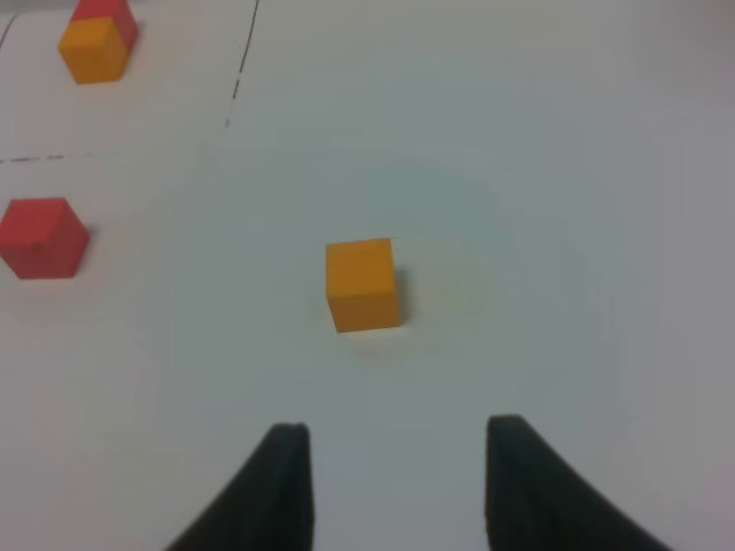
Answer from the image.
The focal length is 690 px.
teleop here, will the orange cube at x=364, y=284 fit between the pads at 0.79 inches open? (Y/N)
N

